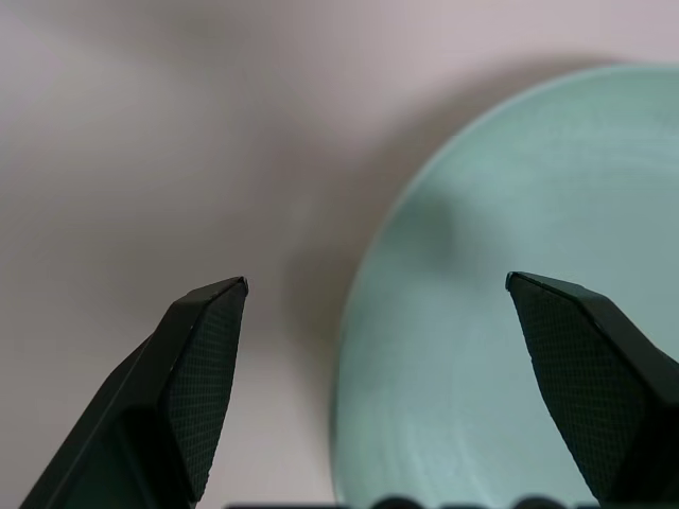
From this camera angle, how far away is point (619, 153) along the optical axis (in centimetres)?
14.2

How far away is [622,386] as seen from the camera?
0.215ft

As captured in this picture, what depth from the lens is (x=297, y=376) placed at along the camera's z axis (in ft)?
0.402

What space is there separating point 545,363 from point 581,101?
95 millimetres

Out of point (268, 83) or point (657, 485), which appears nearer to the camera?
point (657, 485)

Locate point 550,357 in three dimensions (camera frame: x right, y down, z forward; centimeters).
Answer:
(4.5, 2.2, 8.7)

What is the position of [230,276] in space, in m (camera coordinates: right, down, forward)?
(-0.031, 0.006, 0.127)

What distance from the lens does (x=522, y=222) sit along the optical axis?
13.7 centimetres

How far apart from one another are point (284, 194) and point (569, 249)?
96 mm

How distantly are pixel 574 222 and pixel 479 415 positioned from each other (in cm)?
7.2

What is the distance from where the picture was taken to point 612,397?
0.068m

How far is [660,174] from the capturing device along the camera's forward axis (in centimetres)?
14.5

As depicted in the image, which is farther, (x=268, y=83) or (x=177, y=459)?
(x=268, y=83)

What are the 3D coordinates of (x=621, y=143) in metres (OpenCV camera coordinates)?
(0.098, -0.038, 0.141)

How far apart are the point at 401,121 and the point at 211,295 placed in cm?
8.7

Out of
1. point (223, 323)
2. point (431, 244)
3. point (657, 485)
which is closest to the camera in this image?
point (657, 485)

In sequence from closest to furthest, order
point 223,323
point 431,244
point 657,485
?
point 657,485 < point 223,323 < point 431,244

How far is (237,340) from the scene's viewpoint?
96mm

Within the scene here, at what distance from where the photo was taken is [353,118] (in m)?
0.136

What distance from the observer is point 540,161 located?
13.8 centimetres

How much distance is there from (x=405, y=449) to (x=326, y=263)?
6.4 cm

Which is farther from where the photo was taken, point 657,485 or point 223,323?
point 223,323
